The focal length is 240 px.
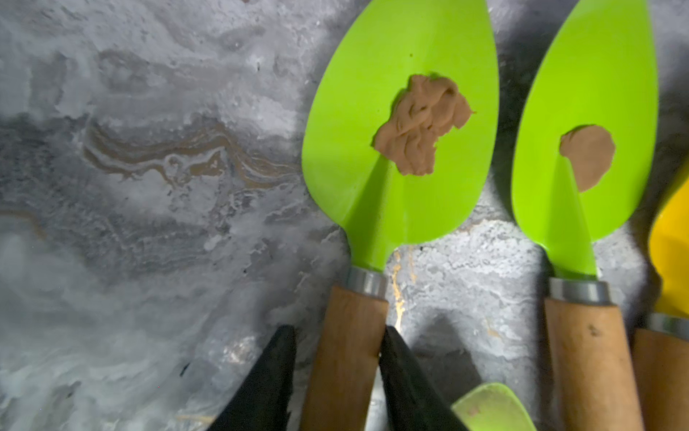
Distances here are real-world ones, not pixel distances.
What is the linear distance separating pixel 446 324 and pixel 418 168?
65 millimetres

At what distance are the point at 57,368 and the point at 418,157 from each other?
0.155 meters

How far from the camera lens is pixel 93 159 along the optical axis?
0.088m

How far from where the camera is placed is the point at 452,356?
0.109 m

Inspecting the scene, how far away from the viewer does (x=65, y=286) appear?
90 millimetres

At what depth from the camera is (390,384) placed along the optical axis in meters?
0.076

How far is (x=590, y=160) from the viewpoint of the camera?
108 mm

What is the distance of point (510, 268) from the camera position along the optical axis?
0.110 meters

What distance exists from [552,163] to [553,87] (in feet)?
0.095

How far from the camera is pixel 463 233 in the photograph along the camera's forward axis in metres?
0.106

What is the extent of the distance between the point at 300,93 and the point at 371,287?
75mm

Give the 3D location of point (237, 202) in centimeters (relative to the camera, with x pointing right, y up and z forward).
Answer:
(-4.2, 0.5, 9.5)

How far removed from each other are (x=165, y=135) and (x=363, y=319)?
0.097 meters

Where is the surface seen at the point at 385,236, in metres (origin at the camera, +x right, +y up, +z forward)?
(0.015, -0.007, 0.092)

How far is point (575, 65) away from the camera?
0.093 metres

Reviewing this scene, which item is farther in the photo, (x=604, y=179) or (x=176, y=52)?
(x=604, y=179)

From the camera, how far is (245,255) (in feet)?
0.317

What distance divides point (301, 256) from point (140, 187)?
6.6cm

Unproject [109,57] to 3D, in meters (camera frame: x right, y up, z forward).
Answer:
(-0.089, 0.056, 0.087)

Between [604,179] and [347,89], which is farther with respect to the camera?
[604,179]

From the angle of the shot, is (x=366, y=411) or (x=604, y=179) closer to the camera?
(x=366, y=411)
